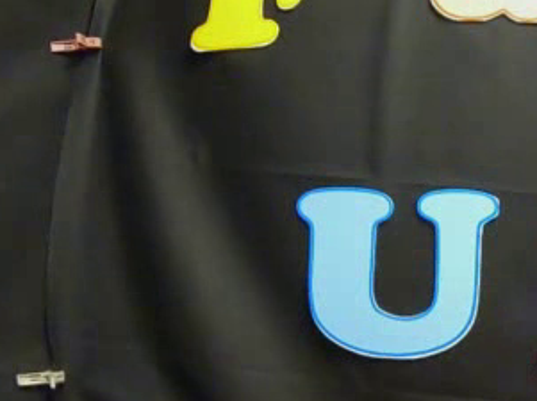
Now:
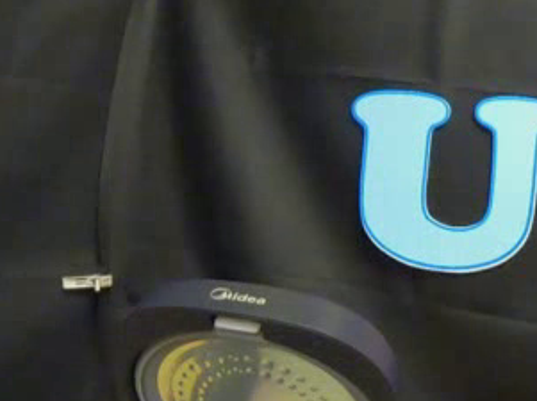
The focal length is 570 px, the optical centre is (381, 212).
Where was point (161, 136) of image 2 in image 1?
[105, 230]
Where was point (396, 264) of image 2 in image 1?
[348, 354]
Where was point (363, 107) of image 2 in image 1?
[307, 205]
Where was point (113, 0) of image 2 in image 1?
[54, 93]
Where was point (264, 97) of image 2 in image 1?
[208, 191]
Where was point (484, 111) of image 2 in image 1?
[426, 205]
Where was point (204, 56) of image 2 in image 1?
[146, 149]
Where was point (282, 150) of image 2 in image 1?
[228, 244]
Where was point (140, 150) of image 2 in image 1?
[84, 244]
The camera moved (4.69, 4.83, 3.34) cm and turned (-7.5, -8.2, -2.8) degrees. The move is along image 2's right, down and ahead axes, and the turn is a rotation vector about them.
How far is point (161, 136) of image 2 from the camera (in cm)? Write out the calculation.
In image 1: (105, 230)
Lens distortion: too large to triangulate
Depth ≈ 106.5 cm
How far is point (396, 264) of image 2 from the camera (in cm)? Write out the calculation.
In image 1: (348, 354)
Lens distortion: too large to triangulate
Depth ≈ 94.7 cm
